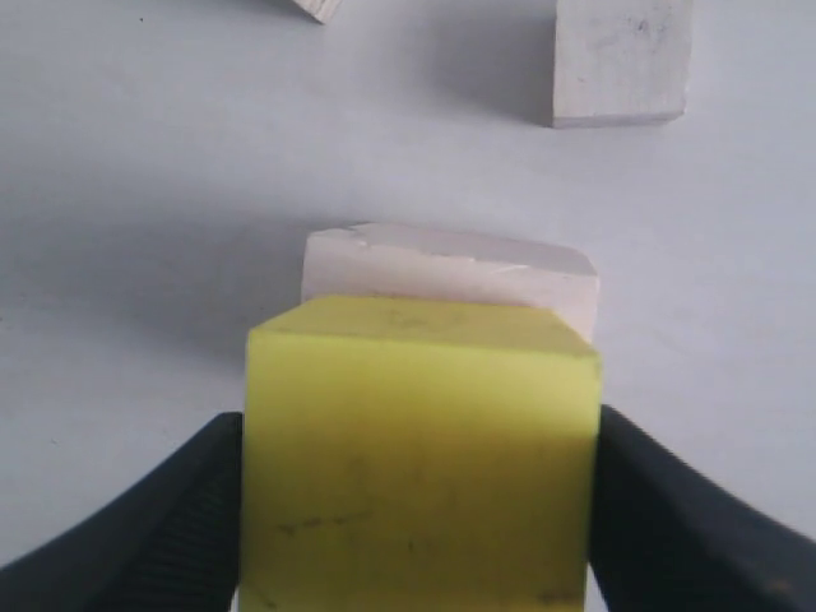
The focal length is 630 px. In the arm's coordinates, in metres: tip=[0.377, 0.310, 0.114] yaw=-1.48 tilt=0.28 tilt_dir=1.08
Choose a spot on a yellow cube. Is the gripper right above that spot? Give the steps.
Yellow cube: pixel (421, 446)
Where the gripper would land: (414, 458)
Error right in the picture ≈ 0.004 m
Error up in the picture ≈ 0.010 m
Picture right, in the arm's axes = (cos(yaw), sin(yaw)) = (cos(-1.48), sin(-1.48)) = (0.091, -0.996)
Picture up, in the arm's axes = (-sin(yaw), cos(yaw)) = (0.996, 0.091)
Move = error right × picture right + error up × picture up = 0.004 × (0.091, -0.996) + 0.010 × (0.996, 0.091) = (0.010, -0.003) m
Target = tip + move = (0.377, 0.310) + (0.010, -0.003) = (0.387, 0.307) m
Distance to move = √(0.010² + (-0.003)²) = 0.010 m
Lined up (within 0.02 m)? 0.010 < 0.02, so yes
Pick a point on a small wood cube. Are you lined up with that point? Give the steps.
Small wood cube: pixel (624, 56)
Where the gripper would land: (414, 458)
Error right in the picture ≈ 0.041 m
Error up in the picture ≈ 0.087 m
Picture right, in the arm's axes = (cos(yaw), sin(yaw)) = (cos(-1.48), sin(-1.48)) = (0.091, -0.996)
Picture up, in the arm's axes = (-sin(yaw), cos(yaw)) = (0.996, 0.091)
Move = error right × picture right + error up × picture up = 0.041 × (0.091, -0.996) + 0.087 × (0.996, 0.091) = (0.090, -0.033) m
Target = tip + move = (0.377, 0.310) + (0.090, -0.033) = (0.467, 0.277) m
Distance to move = √(0.090² + (-0.033)²) = 0.096 m
Lined up (within 0.02 m)? 0.096 ≥ 0.02, so no
